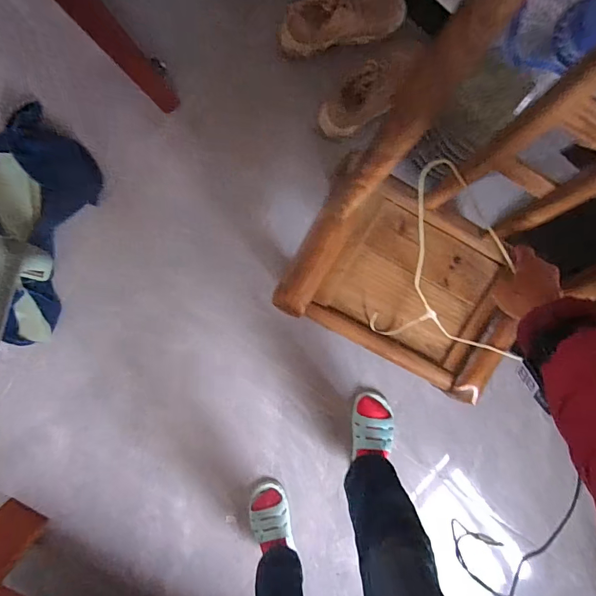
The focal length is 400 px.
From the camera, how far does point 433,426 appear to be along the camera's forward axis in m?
1.01

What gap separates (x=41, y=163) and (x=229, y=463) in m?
0.81

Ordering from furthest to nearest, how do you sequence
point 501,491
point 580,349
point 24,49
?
point 501,491 > point 24,49 > point 580,349

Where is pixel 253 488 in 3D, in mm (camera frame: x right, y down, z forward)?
(-114, 496, 1012)

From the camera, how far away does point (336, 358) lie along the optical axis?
98.4cm

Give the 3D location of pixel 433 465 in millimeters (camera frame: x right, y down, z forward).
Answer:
(354, 436, 1009)

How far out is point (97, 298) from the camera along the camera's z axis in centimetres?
95.5

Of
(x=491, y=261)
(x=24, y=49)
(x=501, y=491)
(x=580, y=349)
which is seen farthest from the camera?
(x=501, y=491)

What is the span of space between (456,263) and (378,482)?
50.3cm

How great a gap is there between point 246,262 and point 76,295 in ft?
1.31

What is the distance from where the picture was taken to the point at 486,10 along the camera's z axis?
327 millimetres

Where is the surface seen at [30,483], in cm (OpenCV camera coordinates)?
(-66.7, 46.5, 99.0)

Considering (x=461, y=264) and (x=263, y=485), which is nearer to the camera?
(x=461, y=264)

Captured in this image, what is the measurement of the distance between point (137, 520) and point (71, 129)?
0.94m

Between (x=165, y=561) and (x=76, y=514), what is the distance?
0.26m

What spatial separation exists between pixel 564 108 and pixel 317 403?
0.78 meters

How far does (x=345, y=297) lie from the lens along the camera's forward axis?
65.4 cm

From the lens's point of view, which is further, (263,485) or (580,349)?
(263,485)

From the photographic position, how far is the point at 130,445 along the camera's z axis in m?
0.99

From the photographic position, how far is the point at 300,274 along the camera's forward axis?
2.090ft

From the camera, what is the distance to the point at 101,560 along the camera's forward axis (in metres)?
1.00

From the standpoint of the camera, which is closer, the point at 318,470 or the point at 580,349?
the point at 580,349

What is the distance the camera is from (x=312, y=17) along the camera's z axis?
81.2cm
